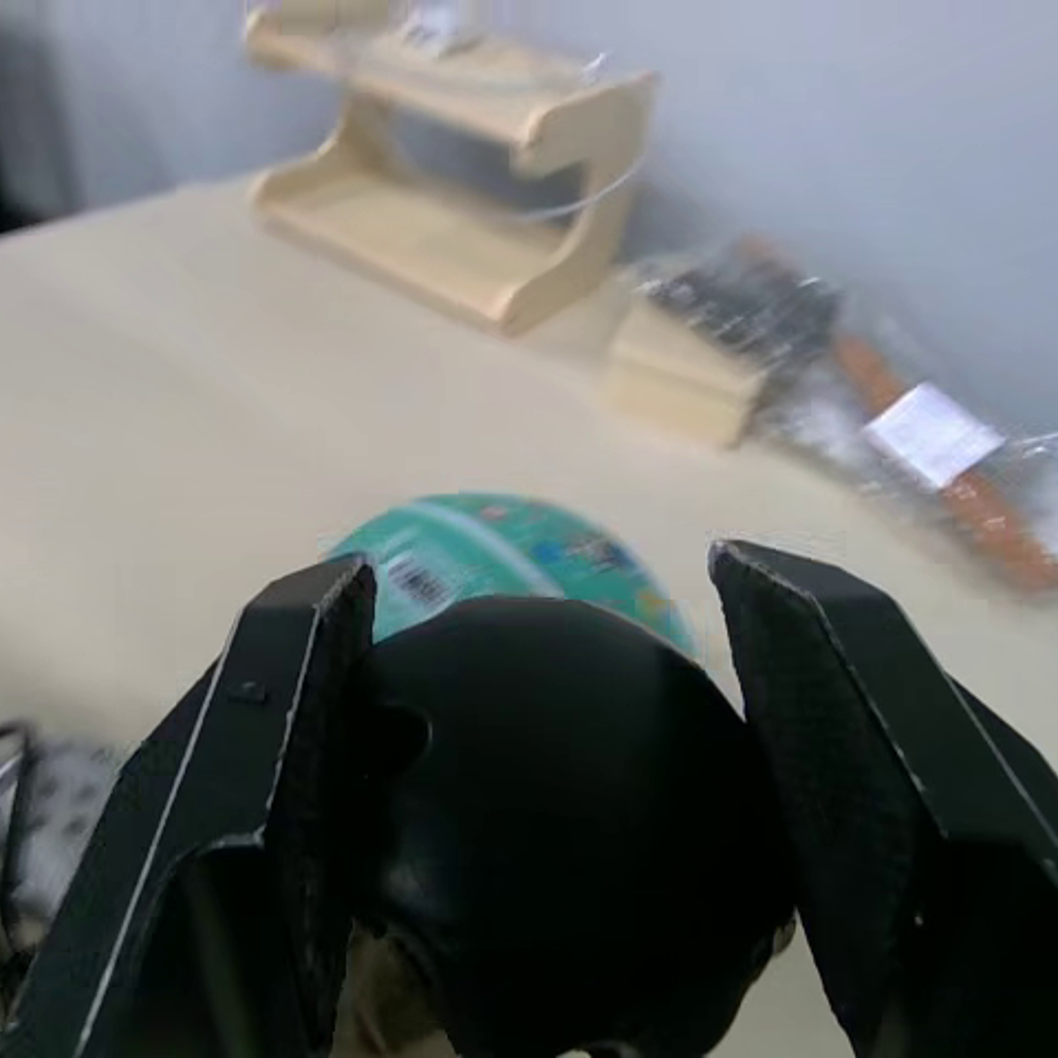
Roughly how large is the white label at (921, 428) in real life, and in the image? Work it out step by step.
Real size ≈ 6.2 cm
Endpoints: (891, 407), (974, 466)
Size in pixels = sqrt((974 - 891)^2 + (466 - 407)^2) = 102 px
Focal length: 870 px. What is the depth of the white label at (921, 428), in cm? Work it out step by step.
Depth = focal length * real size / size in pixels = 870 * 6.2 / 102 = 52.9 cm
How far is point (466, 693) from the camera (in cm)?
7.7
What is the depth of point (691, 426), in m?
0.604
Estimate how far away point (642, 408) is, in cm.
61.3
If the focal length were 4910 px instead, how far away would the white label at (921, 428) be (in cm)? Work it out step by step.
Depth = focal length * real size / size in pixels = 4910 * 6.2 / 102 = 298.5 cm
